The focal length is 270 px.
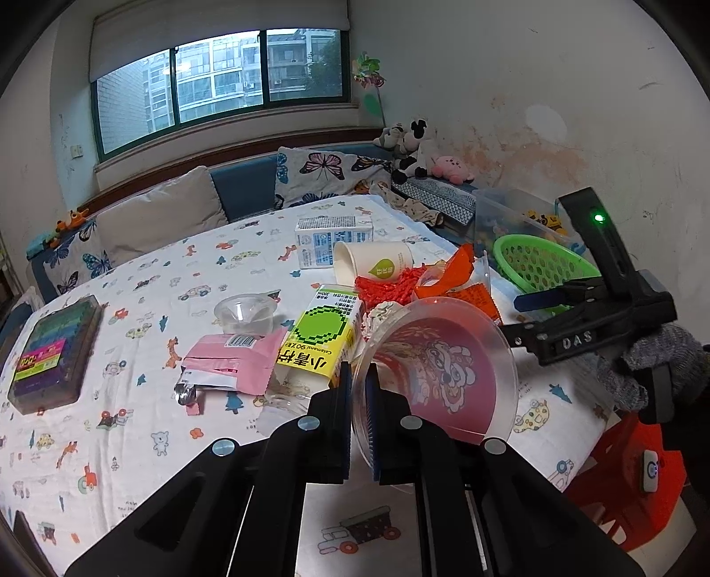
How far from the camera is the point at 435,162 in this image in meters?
1.20

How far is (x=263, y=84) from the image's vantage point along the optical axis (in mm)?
1474

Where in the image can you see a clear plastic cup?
(443,368)

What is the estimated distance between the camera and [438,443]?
68 mm

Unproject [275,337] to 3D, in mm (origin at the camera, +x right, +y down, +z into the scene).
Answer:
(-68, 31, 231)

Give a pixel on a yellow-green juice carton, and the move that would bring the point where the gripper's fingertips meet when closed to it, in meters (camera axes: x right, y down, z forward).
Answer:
[320, 337], offset (-0.028, -0.006, 0.096)

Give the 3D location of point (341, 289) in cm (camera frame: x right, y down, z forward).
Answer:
(-1.3, -1.3, 27.6)

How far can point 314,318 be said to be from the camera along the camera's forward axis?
9.69 inches

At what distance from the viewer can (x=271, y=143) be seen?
52.86 inches

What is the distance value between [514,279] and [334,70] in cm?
228.2

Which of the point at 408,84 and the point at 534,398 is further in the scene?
the point at 408,84

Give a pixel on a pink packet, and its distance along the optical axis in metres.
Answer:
(234, 363), 0.203 metres

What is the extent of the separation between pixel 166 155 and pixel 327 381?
1.98 metres

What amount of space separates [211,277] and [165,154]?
5.547ft

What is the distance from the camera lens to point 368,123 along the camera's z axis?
176.1cm

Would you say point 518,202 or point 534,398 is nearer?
point 534,398

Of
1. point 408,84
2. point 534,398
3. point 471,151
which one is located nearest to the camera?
point 534,398

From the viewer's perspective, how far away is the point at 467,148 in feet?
3.71

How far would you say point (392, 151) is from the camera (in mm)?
1382

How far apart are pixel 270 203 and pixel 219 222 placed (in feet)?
0.88
